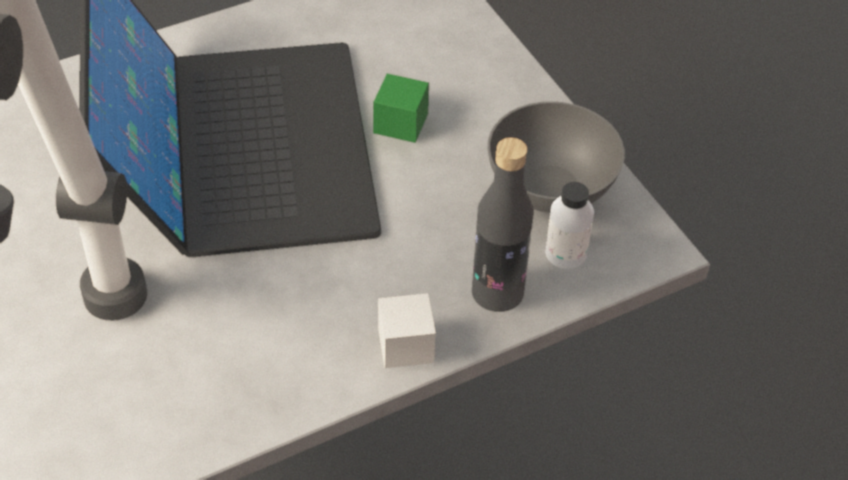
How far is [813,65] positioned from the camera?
2784 mm

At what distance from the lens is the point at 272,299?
1565 mm

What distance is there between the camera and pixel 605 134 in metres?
1.676

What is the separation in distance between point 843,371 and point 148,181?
1.273 m

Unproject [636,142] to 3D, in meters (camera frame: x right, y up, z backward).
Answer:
(0.402, 0.185, -2.631)

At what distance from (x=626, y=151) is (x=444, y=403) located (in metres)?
0.670

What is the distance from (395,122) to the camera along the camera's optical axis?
67.44 inches

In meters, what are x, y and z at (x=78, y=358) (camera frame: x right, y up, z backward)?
(-0.374, -0.128, -1.507)

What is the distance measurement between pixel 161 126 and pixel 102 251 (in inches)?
9.58

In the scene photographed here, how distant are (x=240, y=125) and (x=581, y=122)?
1.383ft

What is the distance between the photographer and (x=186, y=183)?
1662 mm

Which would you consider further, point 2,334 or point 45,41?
point 2,334

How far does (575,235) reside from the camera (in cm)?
156.0

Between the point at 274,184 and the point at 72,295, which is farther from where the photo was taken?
the point at 274,184

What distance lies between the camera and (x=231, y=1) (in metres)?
2.875

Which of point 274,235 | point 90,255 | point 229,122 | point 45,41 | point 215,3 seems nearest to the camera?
point 45,41

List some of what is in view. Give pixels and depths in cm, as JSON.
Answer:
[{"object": "laptop", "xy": [227, 137], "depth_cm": 171.4}]

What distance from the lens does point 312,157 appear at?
5.561 feet
